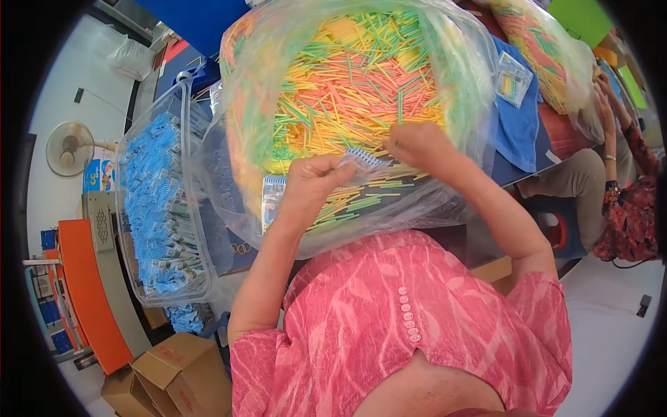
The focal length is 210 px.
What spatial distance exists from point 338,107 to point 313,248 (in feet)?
0.85

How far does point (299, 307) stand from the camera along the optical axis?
260 millimetres

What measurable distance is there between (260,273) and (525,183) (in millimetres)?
979

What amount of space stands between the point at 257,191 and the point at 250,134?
0.343 ft

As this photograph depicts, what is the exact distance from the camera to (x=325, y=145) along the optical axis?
37.7cm

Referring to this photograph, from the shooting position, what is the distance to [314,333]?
0.20m

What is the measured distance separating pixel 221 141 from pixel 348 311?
1.095ft

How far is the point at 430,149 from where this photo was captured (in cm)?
26.3

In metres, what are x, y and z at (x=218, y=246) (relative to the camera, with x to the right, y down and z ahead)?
(-0.280, 0.079, 0.403)

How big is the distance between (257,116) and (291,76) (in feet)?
0.32

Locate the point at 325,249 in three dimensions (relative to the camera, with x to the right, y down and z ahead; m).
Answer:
(-0.037, 0.064, 0.355)

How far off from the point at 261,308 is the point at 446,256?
29.6cm

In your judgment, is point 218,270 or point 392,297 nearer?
point 392,297

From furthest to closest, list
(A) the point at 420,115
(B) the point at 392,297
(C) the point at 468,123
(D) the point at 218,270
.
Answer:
1. (D) the point at 218,270
2. (A) the point at 420,115
3. (C) the point at 468,123
4. (B) the point at 392,297

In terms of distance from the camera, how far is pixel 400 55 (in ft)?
1.08

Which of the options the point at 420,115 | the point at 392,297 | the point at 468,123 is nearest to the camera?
the point at 392,297

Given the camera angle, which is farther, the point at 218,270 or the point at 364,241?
the point at 218,270

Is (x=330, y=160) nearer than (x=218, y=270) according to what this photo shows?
Yes

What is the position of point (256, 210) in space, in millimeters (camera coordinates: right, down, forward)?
(-169, -1, 375)

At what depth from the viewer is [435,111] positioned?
1.123ft

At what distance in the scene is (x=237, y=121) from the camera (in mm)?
327

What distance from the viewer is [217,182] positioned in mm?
326

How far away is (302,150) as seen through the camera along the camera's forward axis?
1.258ft
